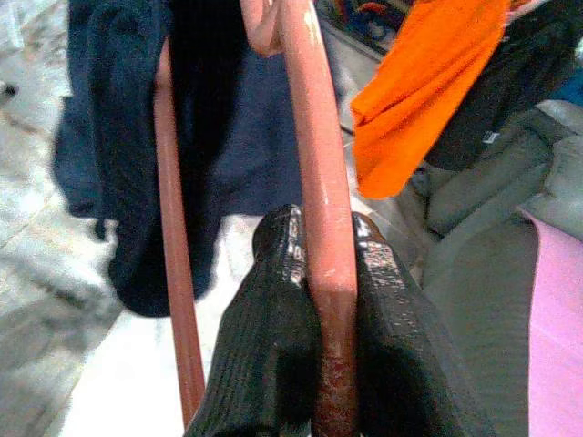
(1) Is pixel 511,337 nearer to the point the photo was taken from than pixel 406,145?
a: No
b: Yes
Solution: b
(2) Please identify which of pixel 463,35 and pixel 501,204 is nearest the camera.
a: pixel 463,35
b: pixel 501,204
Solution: a
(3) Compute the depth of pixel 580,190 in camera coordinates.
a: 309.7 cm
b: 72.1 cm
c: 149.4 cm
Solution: b
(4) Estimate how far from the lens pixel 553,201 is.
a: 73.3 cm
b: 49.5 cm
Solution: a
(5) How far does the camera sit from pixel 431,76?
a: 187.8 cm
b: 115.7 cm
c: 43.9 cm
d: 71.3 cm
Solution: d
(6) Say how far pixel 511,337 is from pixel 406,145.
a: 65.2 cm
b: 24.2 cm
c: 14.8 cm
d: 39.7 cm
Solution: d
